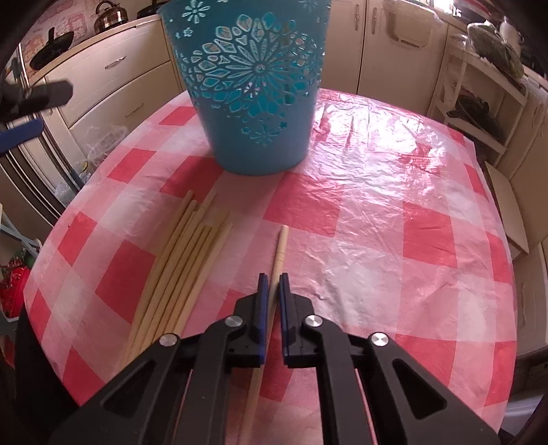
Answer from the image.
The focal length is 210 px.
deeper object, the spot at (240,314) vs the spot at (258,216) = spot at (258,216)
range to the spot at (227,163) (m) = 0.18
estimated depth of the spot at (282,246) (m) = 0.15
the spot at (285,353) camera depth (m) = 0.07
